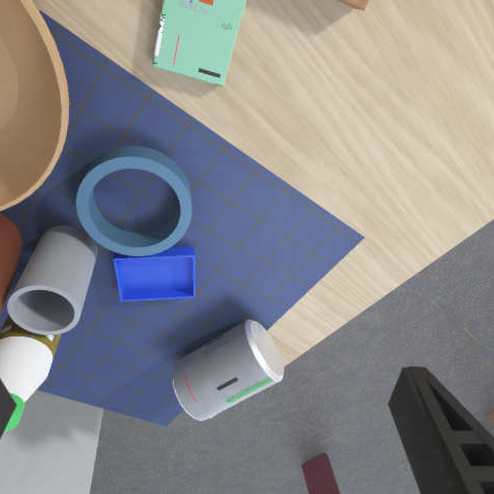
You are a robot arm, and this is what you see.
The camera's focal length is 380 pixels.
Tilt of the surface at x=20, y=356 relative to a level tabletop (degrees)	69
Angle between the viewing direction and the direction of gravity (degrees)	36
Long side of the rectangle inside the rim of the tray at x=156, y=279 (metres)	0.072
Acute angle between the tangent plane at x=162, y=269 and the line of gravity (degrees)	90
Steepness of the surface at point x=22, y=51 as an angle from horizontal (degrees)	24
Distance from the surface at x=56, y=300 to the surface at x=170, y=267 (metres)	0.110
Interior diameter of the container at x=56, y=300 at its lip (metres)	0.044
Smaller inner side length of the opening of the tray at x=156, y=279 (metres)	0.051
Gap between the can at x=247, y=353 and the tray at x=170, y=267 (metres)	0.060
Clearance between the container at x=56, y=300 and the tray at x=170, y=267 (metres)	0.016
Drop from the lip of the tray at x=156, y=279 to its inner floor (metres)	0.013
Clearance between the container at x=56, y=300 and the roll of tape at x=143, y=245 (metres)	0.013
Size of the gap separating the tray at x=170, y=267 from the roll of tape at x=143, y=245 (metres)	0.008
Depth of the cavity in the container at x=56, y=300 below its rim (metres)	0.082
